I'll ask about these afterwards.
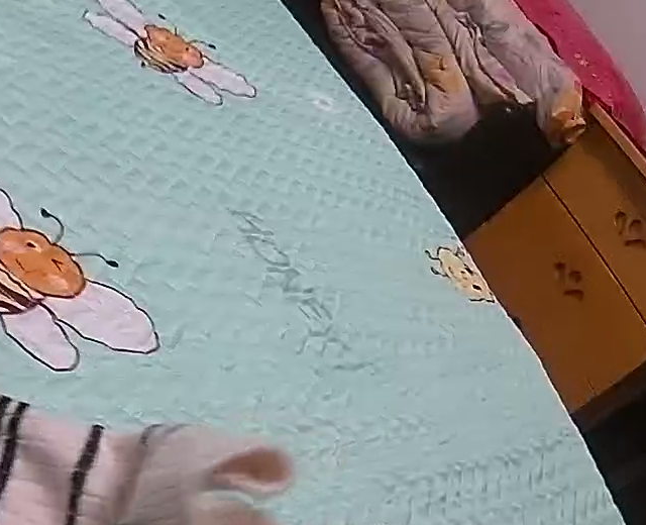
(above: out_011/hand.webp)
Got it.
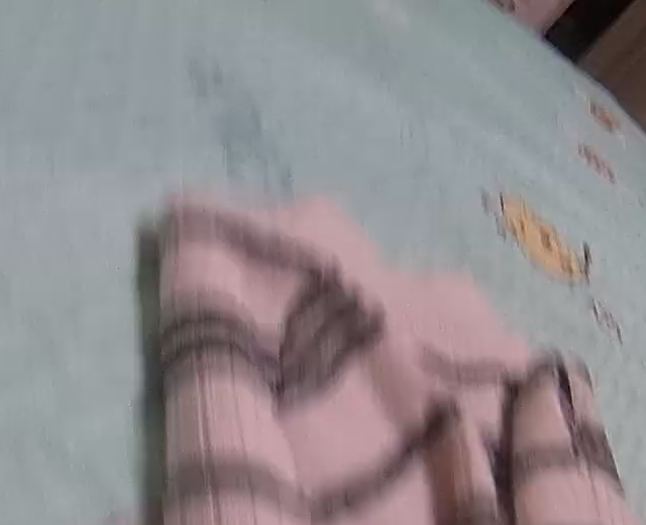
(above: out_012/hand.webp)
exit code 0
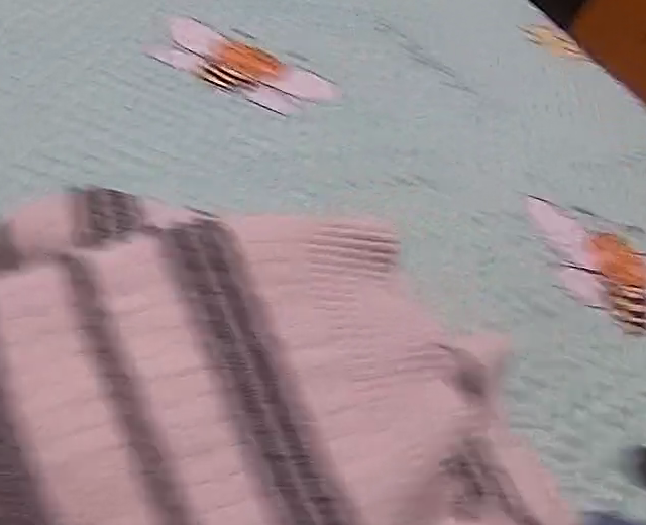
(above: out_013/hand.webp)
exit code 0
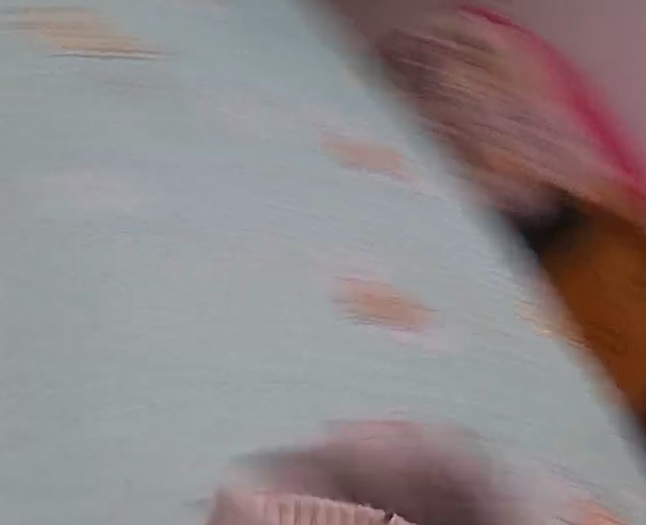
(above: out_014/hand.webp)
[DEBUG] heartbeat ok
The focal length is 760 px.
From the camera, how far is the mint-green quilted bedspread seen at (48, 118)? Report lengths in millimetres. 495 mm
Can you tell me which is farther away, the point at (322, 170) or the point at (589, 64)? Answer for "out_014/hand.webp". the point at (589, 64)
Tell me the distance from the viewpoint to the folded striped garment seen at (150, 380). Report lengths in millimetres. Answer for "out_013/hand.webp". 228 mm
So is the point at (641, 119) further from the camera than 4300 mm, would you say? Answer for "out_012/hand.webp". no
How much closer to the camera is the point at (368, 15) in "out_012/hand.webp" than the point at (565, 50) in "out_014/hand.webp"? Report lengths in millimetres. 1826 mm
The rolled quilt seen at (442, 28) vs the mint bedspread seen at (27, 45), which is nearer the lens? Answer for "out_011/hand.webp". the mint bedspread
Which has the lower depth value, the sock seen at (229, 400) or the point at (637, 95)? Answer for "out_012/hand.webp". the sock seen at (229, 400)
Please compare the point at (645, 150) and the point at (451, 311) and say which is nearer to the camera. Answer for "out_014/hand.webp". the point at (451, 311)
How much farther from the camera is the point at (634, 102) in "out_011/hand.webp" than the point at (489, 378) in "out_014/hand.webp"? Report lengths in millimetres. 793 mm
